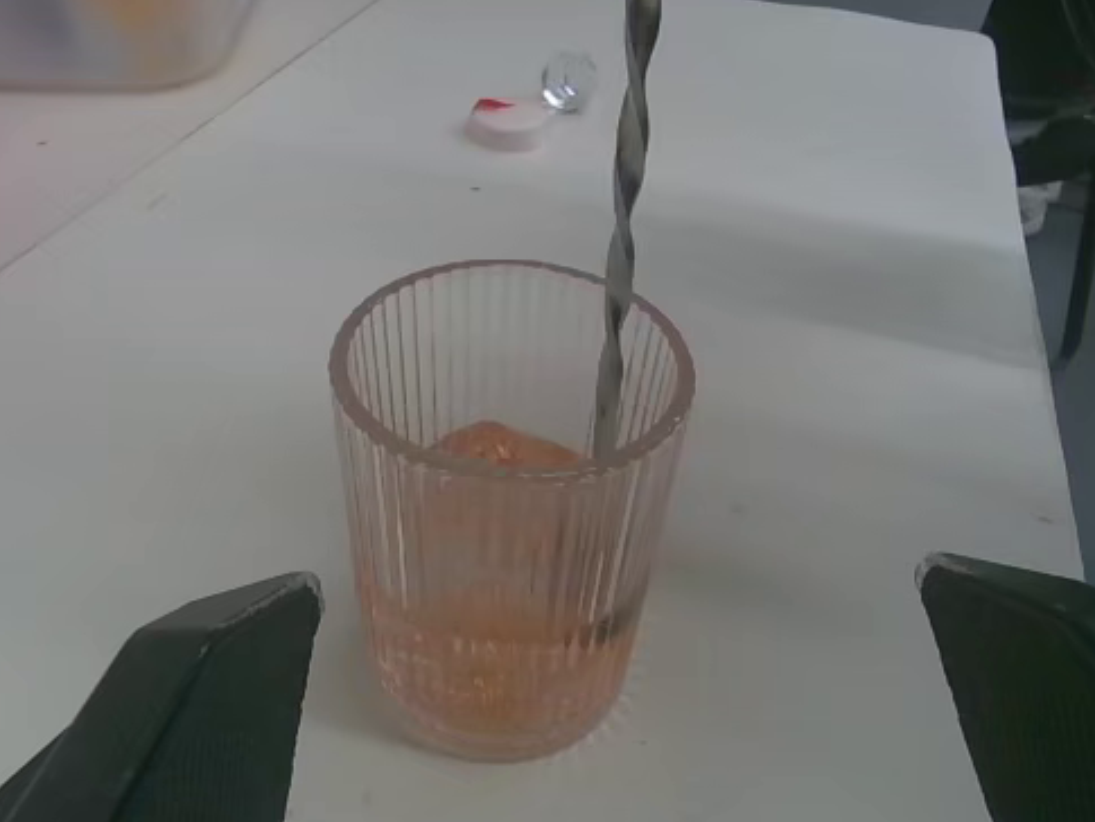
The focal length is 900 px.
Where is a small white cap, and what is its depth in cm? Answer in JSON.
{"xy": [504, 123], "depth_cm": 43.3}
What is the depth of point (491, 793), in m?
0.207
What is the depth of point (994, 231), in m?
0.411
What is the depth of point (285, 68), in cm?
50.4
